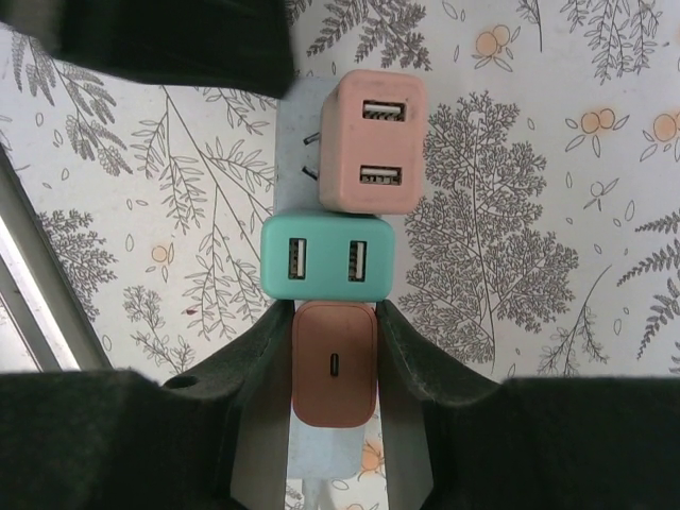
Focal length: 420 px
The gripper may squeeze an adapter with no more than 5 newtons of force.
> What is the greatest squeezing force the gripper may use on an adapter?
The gripper may use at most 5 newtons.
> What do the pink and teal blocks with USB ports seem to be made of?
Smooth plastic
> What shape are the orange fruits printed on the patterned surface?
The printed orange fruits are round.
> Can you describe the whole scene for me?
A dark gripper is closed around a coppery-brown block over a pale strip lying on a surface printed with plants and fruit. A pink block and a teal block, each with two USB ports, sit further along the strip. A metallic edge runs down the left side.
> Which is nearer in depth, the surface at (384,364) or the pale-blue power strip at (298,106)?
The surface at (384,364) is closer.
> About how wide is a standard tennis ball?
About 6.7 centimetres
